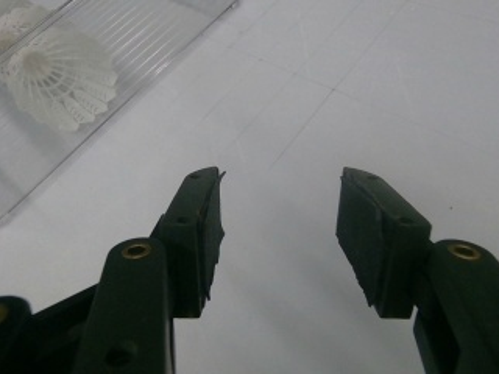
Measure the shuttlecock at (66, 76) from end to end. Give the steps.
Real size ~ 7.6 cm
Opposite edges: (22, 110), (102, 50)
Size in pixels = sqrt((102 - 22)**2 + (110 - 50)**2) = 100 px
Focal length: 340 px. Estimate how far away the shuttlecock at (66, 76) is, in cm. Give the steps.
Depth = focal length * real size / size in pixels = 340 * 7.6 / 100 = 25.8 cm
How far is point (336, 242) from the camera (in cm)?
17.2
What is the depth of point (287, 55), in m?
0.243
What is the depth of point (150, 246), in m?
0.073
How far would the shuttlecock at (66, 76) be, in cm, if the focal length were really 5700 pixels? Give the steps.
Depth = focal length * real size / size in pixels = 5700 * 7.6 / 100 = 433.2 cm
